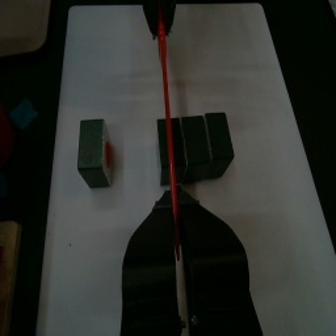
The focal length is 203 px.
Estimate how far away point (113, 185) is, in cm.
19.1
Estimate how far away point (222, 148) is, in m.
0.162
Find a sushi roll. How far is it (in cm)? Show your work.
Location: (198, 145)
Endpoints: (185, 149), (207, 148)
Apparent size = √((207 - 185)² + (149 - 148)²) = 22 px
Physical size ≈ 1.8 cm
Distance = focal length × physical size / apparent size = 203 × 1.8 / 22 = 16.6 cm
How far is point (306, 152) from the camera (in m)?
0.209
